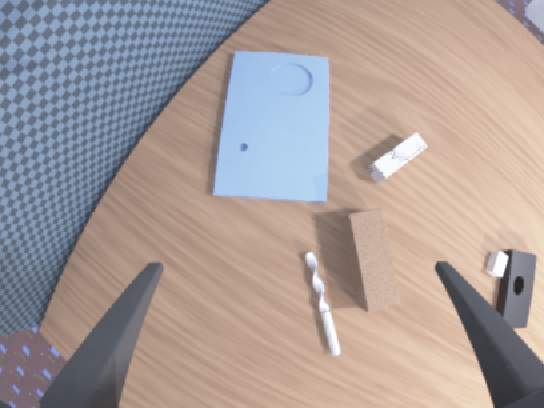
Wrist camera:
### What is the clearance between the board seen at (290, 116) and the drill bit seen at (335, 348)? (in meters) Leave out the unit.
0.056

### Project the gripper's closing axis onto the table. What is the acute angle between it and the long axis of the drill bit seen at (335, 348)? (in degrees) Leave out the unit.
75

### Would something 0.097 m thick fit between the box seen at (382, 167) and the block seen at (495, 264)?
yes

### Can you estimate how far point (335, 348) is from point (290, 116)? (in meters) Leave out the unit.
0.272

